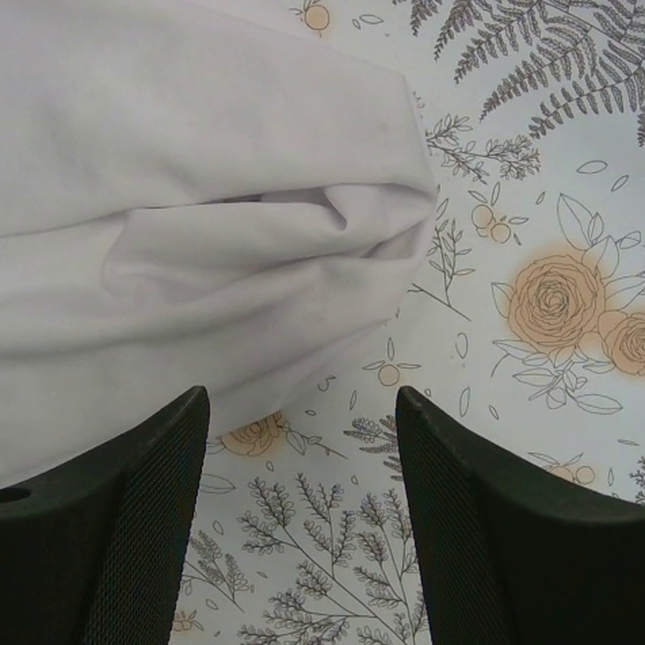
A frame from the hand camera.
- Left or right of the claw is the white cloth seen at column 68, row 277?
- It's left for the white cloth seen at column 68, row 277.
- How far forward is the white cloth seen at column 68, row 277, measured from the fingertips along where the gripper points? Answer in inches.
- Close to 2.2 in.
